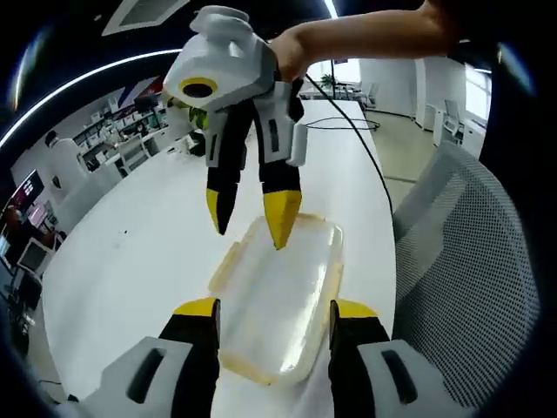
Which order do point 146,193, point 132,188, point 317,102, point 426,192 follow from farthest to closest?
point 317,102, point 132,188, point 146,193, point 426,192

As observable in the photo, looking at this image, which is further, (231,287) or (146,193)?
(146,193)

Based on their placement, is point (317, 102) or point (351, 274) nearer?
point (351, 274)

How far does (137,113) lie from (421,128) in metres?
7.48

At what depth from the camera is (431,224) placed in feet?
0.67

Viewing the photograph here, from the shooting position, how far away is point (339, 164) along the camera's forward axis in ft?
1.47

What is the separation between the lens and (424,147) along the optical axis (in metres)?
2.34

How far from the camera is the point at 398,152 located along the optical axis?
2260 mm

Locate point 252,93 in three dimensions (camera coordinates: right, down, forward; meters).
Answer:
(-0.017, -0.094, 0.119)

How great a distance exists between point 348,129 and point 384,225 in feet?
1.85

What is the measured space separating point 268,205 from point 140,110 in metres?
4.65

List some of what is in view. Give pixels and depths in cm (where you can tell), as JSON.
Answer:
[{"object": "container", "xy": [283, 300], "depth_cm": 21.1}, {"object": "mesh chair", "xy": [474, 261]}, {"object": "white table", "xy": [139, 252], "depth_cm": 30.8}]

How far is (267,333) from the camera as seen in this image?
0.595 feet

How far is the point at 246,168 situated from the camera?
500 millimetres

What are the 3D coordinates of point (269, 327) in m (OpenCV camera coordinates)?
(-0.007, 0.131, 0.186)

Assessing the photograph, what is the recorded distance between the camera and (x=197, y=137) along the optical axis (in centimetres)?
76.8

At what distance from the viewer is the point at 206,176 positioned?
51.2 cm
